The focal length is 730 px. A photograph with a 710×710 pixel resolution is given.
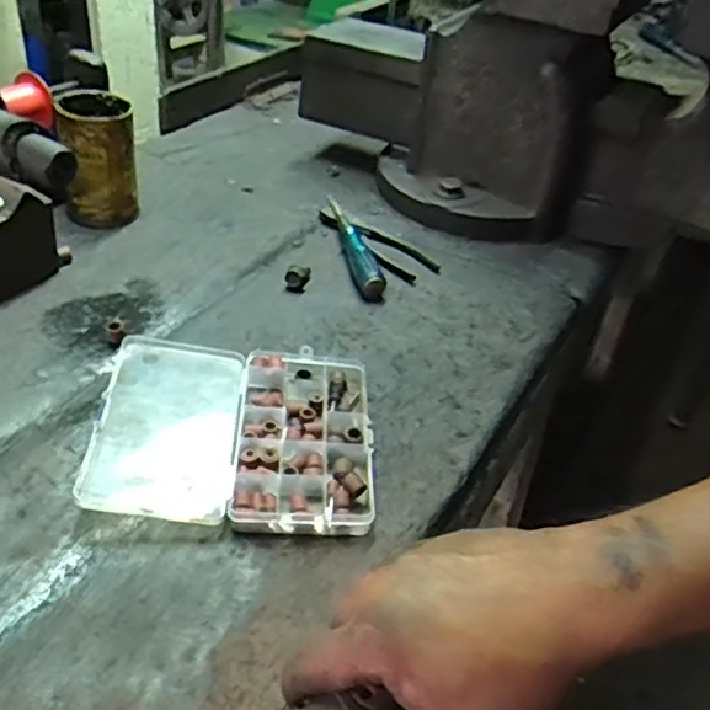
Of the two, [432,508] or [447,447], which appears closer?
[432,508]

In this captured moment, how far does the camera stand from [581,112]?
79.2 centimetres

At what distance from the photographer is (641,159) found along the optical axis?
0.799 metres

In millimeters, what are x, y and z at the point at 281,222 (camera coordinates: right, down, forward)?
(-84, -148, 832)

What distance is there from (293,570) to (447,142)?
0.556m

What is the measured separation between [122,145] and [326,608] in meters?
0.516

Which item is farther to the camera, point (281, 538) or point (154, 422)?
point (154, 422)

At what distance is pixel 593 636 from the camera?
30.6cm

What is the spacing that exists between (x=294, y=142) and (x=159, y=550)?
721mm

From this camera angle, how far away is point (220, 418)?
54.4 cm

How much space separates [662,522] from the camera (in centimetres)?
34.0

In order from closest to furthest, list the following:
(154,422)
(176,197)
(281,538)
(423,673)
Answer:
(423,673) < (281,538) < (154,422) < (176,197)

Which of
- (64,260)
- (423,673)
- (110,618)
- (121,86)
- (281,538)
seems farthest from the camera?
(121,86)

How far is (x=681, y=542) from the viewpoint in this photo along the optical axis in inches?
13.05

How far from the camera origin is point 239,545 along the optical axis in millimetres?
477

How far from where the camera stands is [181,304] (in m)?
0.674

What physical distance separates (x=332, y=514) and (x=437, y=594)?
0.587 ft

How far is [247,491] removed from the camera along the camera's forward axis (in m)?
0.493

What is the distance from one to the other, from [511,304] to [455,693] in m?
0.493

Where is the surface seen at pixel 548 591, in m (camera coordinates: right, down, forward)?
(0.084, 0.103, 0.315)

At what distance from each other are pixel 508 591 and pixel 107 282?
51.0cm

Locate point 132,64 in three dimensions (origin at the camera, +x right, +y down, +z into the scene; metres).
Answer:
(-0.320, -0.414, 1.067)

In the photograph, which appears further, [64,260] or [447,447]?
[64,260]
